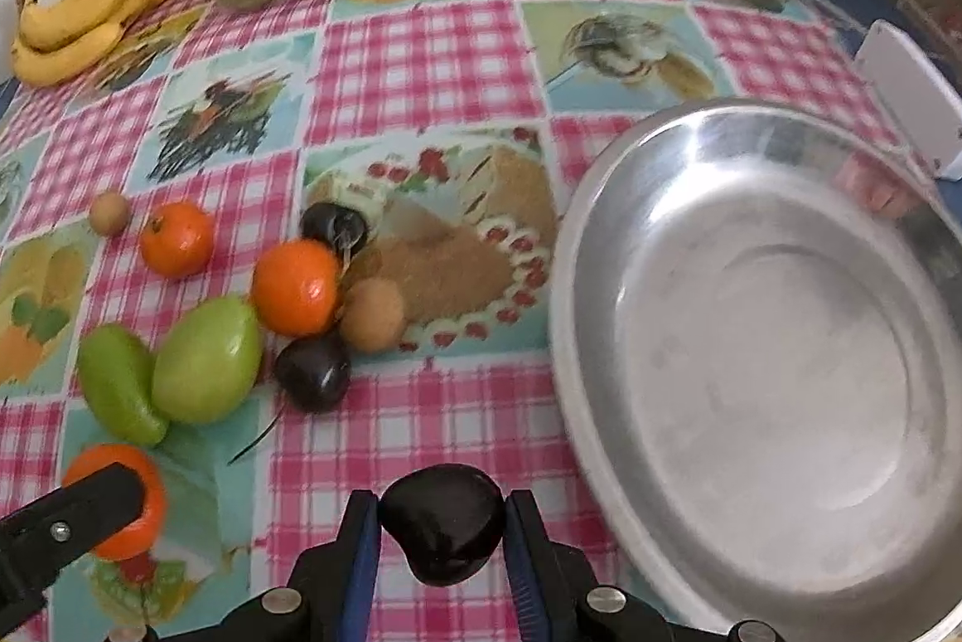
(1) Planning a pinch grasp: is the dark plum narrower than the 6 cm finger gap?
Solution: Yes
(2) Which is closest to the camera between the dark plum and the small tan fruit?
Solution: dark plum
